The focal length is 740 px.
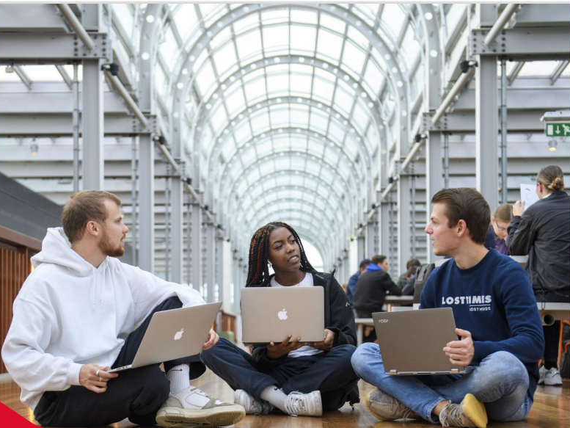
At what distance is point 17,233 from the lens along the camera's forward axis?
656 centimetres

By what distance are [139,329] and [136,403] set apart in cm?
30

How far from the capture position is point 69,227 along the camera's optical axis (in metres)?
3.11

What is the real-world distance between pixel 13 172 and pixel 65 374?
20.4m

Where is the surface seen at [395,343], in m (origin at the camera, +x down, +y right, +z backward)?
(0.56, 0.47, -3.17)

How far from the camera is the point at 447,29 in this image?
40.9 feet

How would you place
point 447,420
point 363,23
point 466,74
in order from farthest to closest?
point 363,23 > point 466,74 > point 447,420

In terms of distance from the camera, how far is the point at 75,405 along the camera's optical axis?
9.70 feet

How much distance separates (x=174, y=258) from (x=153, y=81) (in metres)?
4.96

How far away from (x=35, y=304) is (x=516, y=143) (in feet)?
58.7

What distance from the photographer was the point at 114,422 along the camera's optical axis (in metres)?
3.14

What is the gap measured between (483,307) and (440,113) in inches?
376

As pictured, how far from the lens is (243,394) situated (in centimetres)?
380

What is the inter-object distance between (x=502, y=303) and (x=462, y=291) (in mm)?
180

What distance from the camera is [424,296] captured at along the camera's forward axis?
339 cm

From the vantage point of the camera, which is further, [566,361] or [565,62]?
[565,62]

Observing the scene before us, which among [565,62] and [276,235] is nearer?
[276,235]

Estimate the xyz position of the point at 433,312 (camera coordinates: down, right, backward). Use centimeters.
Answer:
(39, 60, -297)

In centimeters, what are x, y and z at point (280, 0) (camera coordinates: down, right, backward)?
(-287, -6, -995)

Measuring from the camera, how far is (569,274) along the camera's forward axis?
18.7 feet

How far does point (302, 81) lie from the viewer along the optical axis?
23.4 metres

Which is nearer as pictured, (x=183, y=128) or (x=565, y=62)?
(x=565, y=62)

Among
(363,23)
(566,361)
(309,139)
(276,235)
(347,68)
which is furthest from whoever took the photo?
(309,139)
